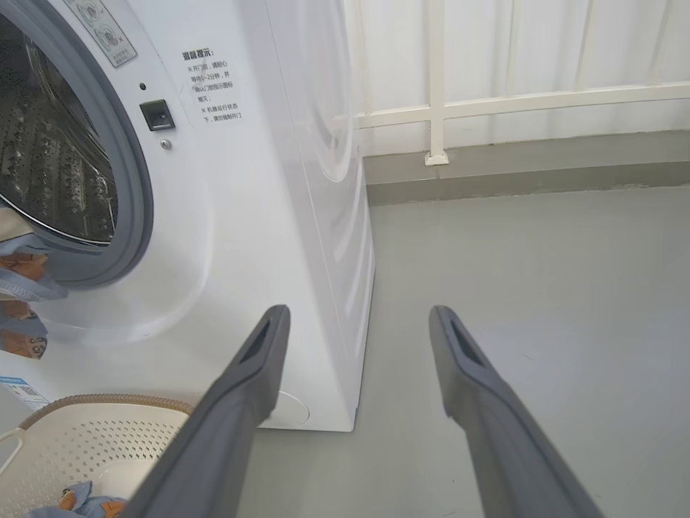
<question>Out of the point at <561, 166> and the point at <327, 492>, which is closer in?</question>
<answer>point at <327, 492></answer>
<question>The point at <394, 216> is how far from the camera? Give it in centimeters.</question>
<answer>99.1</answer>
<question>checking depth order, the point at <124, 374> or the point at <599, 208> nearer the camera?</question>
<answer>point at <124, 374></answer>
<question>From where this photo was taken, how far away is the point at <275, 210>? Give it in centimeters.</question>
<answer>28.9</answer>
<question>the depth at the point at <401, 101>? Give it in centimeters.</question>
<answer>100.0</answer>
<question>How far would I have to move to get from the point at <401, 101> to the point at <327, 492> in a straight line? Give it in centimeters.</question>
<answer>94.8</answer>
